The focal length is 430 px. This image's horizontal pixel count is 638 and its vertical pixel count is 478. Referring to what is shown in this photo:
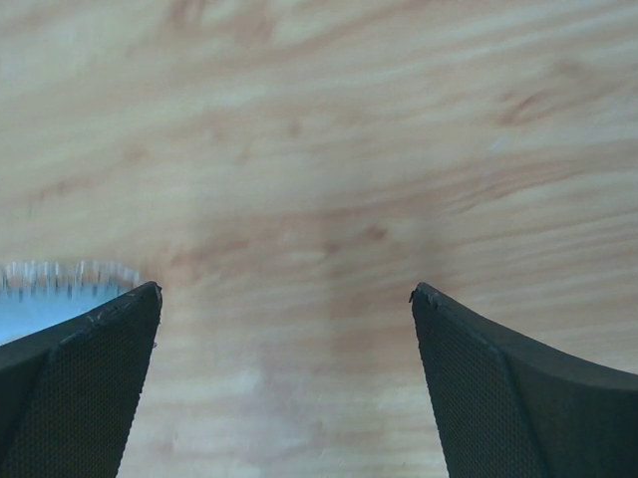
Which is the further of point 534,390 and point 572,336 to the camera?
point 572,336

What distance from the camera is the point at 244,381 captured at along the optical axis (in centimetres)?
25.8

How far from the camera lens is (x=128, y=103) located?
307 mm

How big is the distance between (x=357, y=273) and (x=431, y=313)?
12.9 centimetres

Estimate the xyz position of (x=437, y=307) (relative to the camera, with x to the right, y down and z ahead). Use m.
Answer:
(0.033, 0.019, 0.121)

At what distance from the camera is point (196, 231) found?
0.280 meters

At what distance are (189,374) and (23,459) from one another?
199 millimetres

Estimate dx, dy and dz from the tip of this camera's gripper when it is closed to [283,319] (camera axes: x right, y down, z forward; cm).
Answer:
(-1.0, 3.0, 11.0)

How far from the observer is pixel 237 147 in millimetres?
283

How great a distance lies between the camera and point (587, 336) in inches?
8.90

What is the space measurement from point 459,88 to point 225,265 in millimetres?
180

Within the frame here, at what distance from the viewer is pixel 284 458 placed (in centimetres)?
24.6

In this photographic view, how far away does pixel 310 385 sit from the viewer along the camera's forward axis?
0.250 meters

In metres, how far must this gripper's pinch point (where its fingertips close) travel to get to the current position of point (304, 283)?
0.111

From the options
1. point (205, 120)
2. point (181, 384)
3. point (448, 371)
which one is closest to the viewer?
point (448, 371)

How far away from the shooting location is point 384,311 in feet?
0.814

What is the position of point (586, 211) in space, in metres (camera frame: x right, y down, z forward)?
(0.144, -0.015, 0.236)

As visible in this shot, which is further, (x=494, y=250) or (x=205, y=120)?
(x=205, y=120)

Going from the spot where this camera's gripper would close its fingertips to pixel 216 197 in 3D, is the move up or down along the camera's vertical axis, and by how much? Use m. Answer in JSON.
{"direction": "up", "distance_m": 0.046}

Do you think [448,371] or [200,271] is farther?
[200,271]

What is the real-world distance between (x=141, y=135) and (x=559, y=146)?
269 mm

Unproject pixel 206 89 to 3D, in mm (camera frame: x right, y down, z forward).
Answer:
(-79, -105, 296)

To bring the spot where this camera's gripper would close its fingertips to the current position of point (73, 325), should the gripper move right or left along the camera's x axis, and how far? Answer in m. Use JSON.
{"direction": "left", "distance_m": 0.046}

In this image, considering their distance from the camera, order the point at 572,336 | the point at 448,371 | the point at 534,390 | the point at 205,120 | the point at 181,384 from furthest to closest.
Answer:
the point at 205,120 > the point at 181,384 > the point at 572,336 > the point at 448,371 > the point at 534,390

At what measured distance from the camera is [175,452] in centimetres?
25.9

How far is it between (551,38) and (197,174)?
233mm

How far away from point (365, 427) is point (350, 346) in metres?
0.045
